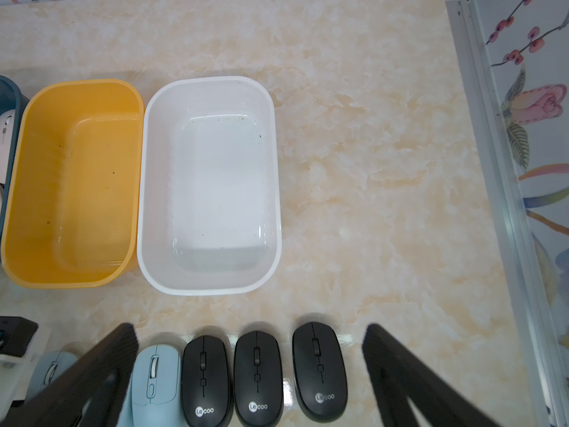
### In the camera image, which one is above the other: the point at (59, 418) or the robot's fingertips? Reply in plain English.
In the camera image, the robot's fingertips are above the point at (59, 418).

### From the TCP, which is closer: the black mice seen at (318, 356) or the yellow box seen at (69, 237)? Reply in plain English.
Closer one's the black mice.

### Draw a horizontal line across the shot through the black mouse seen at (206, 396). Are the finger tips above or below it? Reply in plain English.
In the shot, the finger tips are above the black mouse seen at (206, 396).

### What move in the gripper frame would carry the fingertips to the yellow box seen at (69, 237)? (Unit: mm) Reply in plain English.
In the end effector's own frame, reaching the yellow box seen at (69, 237) takes a move of 261 millimeters to the left, 103 millimeters down and 221 millimeters forward.

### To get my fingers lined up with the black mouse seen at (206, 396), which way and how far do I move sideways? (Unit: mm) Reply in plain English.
Approximately 50 millimeters to the left.

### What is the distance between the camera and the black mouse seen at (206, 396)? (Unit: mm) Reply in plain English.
It's 269 millimeters away.

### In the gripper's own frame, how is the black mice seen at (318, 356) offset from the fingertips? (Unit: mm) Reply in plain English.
It's 77 millimeters to the right, 179 millimeters down and 111 millimeters forward in the gripper's frame.

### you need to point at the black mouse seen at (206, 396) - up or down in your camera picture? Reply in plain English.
I'd say down.

